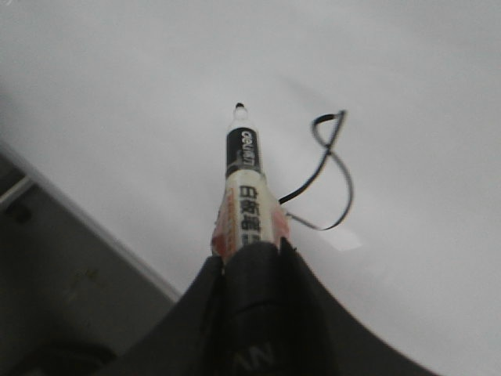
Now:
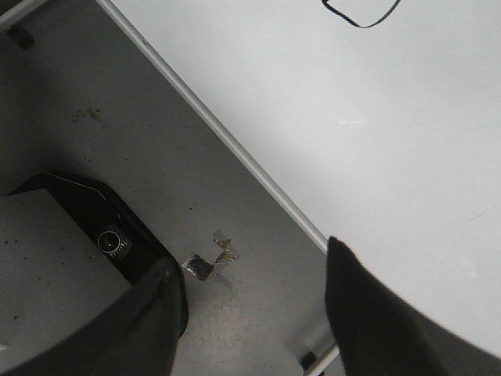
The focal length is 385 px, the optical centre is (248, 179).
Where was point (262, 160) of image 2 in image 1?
hidden
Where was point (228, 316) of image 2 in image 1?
out of view
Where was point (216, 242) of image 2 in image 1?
out of view
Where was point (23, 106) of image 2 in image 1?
[21, 280]
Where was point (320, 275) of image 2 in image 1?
out of view
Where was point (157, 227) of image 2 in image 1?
out of view
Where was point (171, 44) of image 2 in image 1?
[136, 240]
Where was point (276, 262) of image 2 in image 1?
out of view
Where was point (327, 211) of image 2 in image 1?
out of view
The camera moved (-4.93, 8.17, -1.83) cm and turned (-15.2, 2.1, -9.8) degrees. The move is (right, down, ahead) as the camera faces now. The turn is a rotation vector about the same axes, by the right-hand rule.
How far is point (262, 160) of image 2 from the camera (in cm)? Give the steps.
Match in image 1: hidden, so can't triangulate
Estimated depth: about 43.2 cm
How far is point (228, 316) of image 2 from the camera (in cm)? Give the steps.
Match in image 1: out of view, so can't triangulate
Estimated depth: about 105.3 cm
